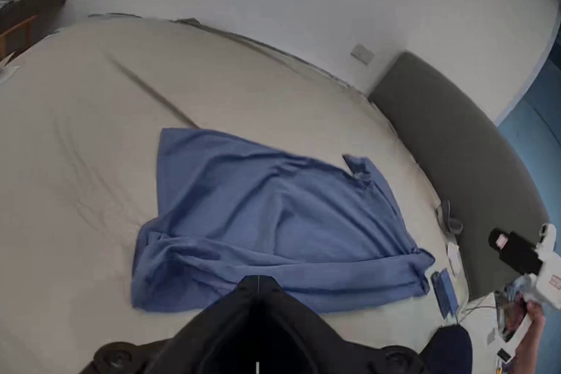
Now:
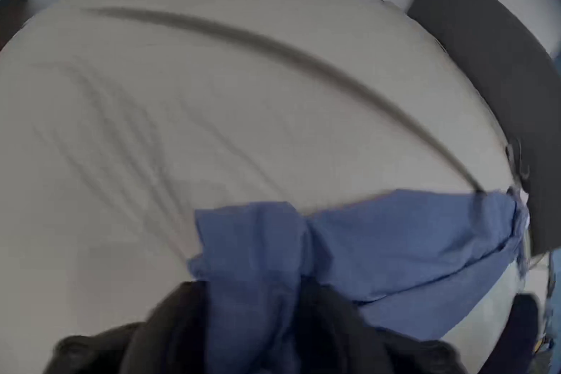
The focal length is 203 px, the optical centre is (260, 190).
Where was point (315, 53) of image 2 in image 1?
[249, 140]
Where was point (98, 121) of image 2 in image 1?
[120, 158]
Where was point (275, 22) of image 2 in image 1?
[232, 114]
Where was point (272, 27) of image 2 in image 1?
[228, 118]
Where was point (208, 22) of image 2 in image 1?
[190, 108]
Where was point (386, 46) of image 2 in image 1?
[315, 131]
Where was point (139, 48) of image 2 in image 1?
[147, 118]
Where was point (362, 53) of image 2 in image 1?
[287, 139]
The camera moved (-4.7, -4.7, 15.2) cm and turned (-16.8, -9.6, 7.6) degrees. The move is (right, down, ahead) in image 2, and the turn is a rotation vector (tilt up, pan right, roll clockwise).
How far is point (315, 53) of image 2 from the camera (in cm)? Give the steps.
Match in image 1: (249, 140)
Lens distortion: too large to triangulate
Estimated depth ≈ 20.9 cm
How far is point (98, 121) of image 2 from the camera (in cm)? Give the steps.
Match in image 1: (120, 158)
Lens distortion: too large to triangulate
Estimated depth ≈ 13.0 cm
